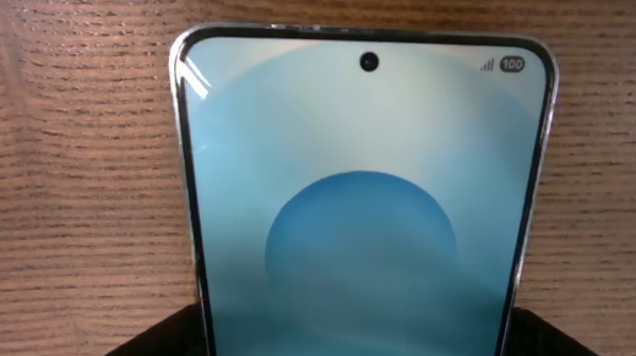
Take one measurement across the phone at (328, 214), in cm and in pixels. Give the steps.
True size ≈ 7.1 cm
Opposite edges: (190, 214), (530, 214)
Apparent size = 530 − 190 = 340 px
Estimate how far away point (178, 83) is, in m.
0.073
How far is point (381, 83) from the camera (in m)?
0.073
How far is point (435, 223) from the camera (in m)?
0.082
